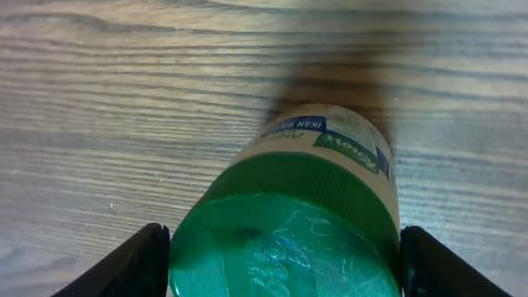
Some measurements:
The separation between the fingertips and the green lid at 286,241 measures 14 mm.
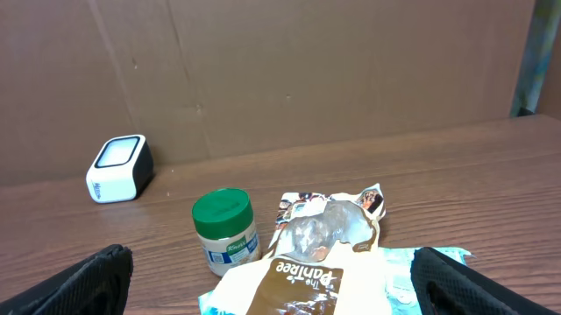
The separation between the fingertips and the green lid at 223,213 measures 213 mm.
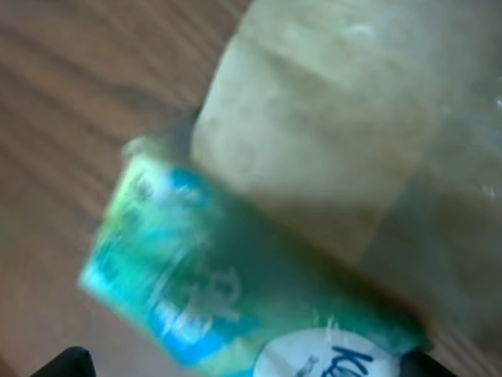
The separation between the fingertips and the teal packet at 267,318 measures 14 mm.
